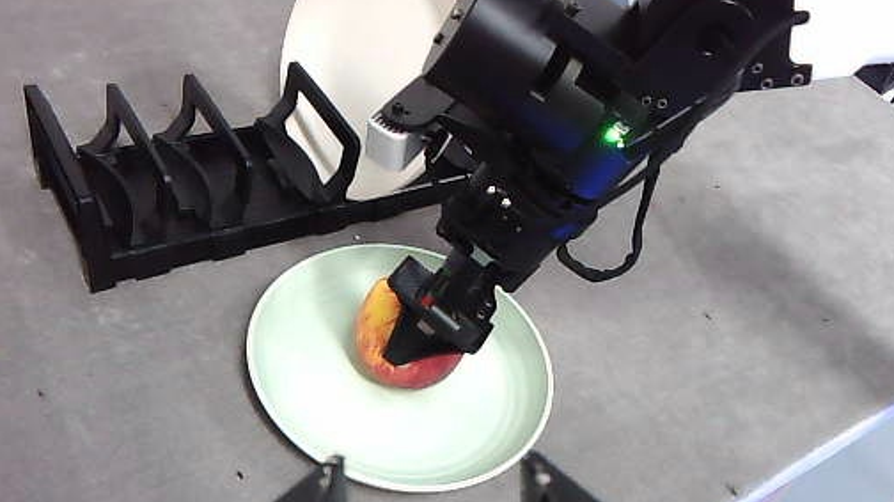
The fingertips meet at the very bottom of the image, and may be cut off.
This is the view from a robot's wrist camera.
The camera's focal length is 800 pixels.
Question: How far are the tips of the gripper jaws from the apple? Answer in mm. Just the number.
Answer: 354

